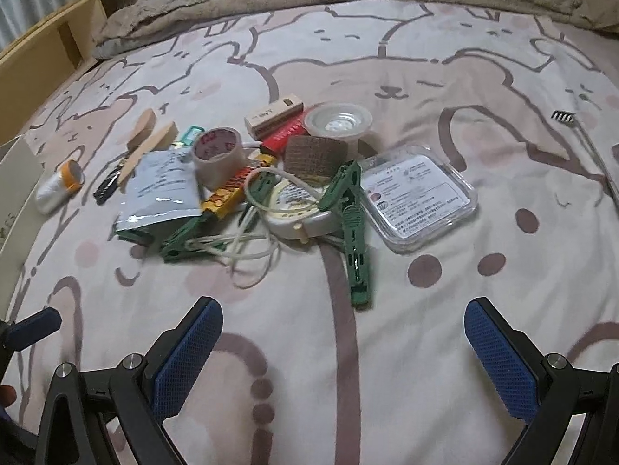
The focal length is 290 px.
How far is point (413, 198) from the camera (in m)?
0.19
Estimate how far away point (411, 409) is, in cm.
11.1
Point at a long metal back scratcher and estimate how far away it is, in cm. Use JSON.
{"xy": [568, 118], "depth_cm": 22.9}
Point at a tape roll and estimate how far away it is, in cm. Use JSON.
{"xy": [219, 156], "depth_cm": 20.3}
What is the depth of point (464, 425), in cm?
10.1
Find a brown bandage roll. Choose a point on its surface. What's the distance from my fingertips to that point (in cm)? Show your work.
Where the fingertips would meet: pixel (347, 296), depth ~ 12.9 cm
Brown bandage roll: pixel (315, 160), depth ~ 18.3 cm
Forward = object depth - fingertip depth = 18.3 - 12.9 = 5.4 cm
Right of the fingertips ~ -2.0 cm
Down from the fingertips ~ -7.3 cm
Distance = sqrt(forward**2 + right**2 + down**2) = sqrt(5.4**2 + (-2.0)**2 + (-7.3)**2) = 9.3 cm
